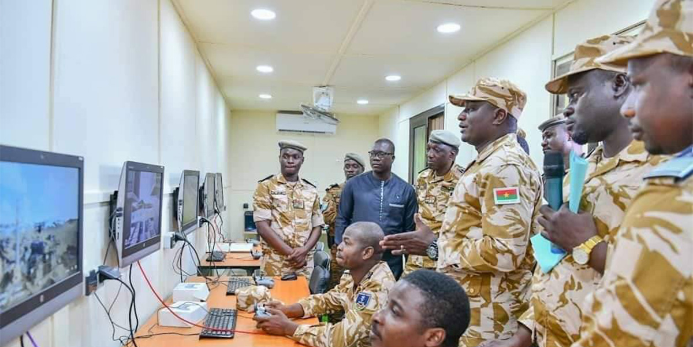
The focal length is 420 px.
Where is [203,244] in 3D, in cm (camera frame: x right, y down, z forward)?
(-140, 69, 408)

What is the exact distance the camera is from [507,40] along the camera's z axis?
11.2ft

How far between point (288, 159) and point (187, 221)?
100 centimetres

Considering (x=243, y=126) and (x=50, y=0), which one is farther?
(x=243, y=126)

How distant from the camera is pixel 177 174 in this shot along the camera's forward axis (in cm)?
283

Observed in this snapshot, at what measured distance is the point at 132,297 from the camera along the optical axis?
1.70 meters

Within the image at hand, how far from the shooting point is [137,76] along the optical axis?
6.42 feet

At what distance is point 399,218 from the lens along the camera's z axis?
3107mm

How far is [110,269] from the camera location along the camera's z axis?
1445 millimetres

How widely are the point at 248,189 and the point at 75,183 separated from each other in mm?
6776

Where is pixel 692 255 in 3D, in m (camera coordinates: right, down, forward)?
(0.47, 0.11, 0.57)

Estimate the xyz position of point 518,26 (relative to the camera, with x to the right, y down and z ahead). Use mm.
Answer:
(1290, -1095, 3127)

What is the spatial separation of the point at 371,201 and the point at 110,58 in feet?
6.48

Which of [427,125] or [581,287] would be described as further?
[427,125]

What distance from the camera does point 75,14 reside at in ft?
4.28

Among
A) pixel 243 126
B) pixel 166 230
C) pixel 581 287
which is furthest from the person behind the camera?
pixel 243 126

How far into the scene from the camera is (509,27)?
3.14m

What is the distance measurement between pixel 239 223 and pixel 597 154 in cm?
708

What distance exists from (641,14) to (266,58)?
3.07 metres

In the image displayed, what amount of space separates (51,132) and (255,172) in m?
6.70

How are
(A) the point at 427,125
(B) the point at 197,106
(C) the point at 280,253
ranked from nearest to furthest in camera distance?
(C) the point at 280,253 → (B) the point at 197,106 → (A) the point at 427,125

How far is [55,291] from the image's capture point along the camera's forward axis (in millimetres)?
1026

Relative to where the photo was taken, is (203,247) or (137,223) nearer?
(137,223)
